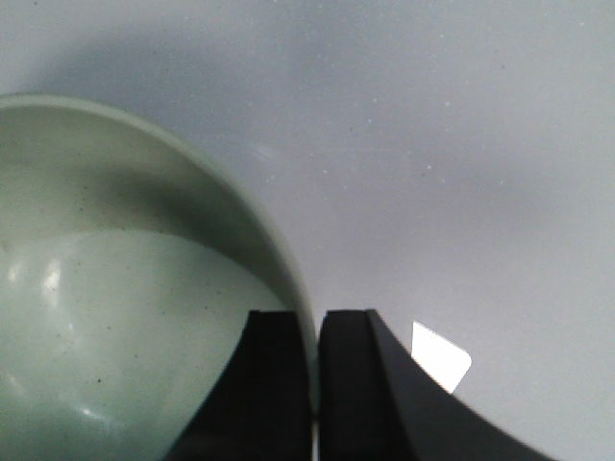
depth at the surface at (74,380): 15.6cm
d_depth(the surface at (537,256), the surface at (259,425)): 9.1cm
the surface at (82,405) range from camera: 15.5cm
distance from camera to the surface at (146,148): 14.3cm
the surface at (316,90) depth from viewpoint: 16.8cm
